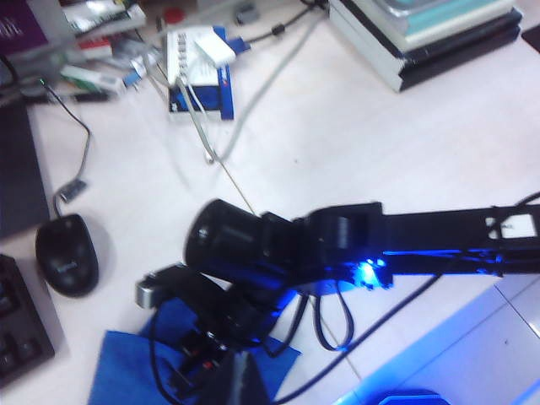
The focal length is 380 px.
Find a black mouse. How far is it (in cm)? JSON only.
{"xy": [65, 254], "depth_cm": 45.4}
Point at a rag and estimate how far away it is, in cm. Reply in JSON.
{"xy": [126, 370], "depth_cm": 41.1}
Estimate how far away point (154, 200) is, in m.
0.530
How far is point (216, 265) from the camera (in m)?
0.290
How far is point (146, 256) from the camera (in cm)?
49.2
